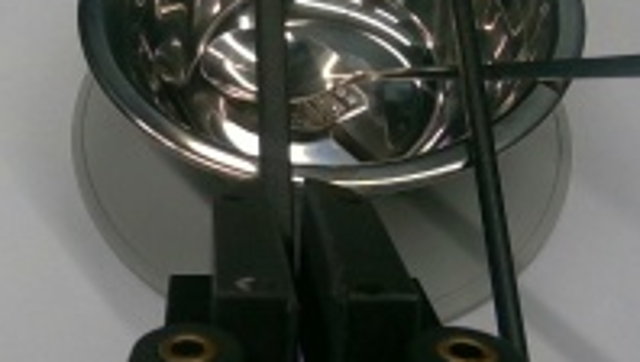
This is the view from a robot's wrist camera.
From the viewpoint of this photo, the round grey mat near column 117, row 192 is 0.211m away.
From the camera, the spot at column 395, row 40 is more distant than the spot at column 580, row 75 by 0.065m.
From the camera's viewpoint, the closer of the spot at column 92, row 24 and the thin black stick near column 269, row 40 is the thin black stick near column 269, row 40.
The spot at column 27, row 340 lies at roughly 0.185m from the camera.
